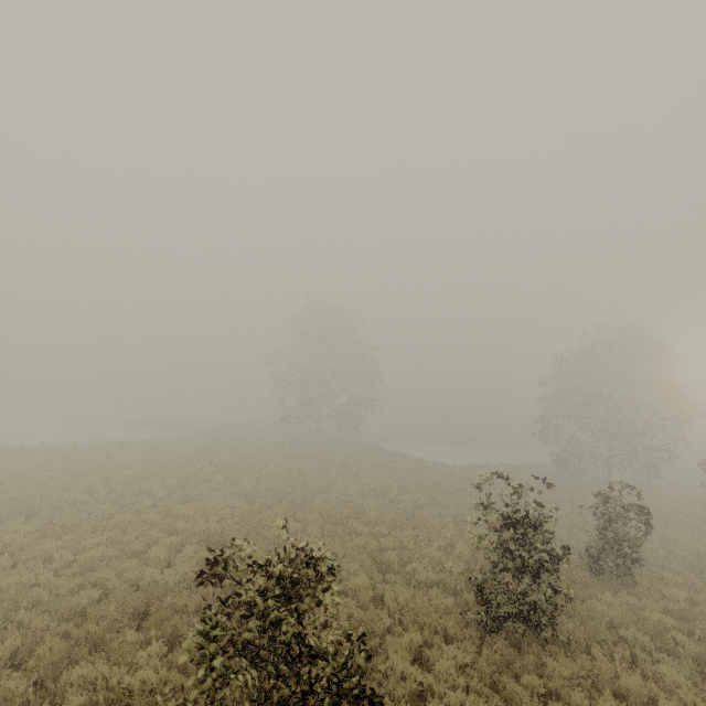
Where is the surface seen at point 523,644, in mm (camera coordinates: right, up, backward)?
(4002, -6851, -8289)

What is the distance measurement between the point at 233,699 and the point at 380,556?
254 inches

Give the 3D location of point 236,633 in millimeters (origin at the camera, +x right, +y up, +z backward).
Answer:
(-1900, -4582, -5762)

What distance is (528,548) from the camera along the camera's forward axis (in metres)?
9.09

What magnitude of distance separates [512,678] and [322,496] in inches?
495

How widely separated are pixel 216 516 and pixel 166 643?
281 inches

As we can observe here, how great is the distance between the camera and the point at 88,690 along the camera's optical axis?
6129 millimetres

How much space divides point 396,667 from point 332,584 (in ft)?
9.26

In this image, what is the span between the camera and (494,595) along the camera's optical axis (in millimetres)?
8102

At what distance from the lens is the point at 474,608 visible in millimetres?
9469

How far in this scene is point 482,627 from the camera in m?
8.51

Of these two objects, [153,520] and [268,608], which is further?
[153,520]

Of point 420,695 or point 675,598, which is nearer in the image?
point 420,695

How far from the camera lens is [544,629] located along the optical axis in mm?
8180

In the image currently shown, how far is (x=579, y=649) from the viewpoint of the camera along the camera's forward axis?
8.91 m

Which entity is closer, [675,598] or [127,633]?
[127,633]

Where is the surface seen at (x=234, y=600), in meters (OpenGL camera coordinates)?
(-2.00, -4.18, -5.96)

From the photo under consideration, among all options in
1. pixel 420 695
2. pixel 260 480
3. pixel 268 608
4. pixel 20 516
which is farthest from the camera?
pixel 260 480

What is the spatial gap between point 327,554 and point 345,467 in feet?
72.6

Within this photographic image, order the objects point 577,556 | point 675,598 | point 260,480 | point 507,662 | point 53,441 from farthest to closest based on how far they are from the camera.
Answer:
point 53,441 > point 260,480 > point 577,556 > point 675,598 > point 507,662
